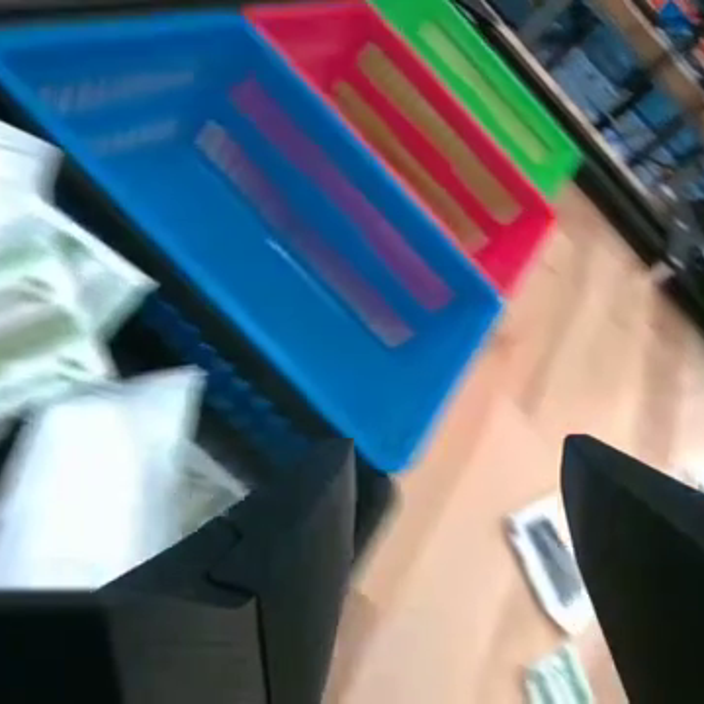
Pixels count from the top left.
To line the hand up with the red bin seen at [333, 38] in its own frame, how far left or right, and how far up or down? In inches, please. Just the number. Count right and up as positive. (-1.9, 3.9)
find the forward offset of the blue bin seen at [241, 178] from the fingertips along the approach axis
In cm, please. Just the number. 17.7
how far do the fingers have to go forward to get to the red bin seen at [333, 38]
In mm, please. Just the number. 258
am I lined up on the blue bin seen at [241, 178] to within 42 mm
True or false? false
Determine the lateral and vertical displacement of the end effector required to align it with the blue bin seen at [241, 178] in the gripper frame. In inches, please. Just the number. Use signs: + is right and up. (-3.1, 1.4)
